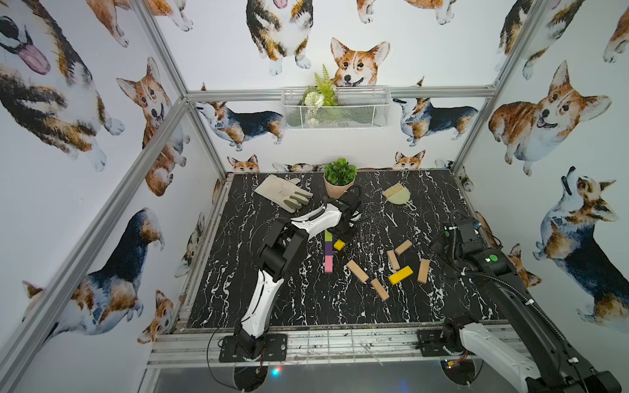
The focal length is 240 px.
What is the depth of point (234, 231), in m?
1.024
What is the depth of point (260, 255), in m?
0.593
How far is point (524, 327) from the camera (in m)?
0.453
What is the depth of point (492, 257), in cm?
52.5
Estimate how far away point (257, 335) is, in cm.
63.5
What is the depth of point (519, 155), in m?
0.879
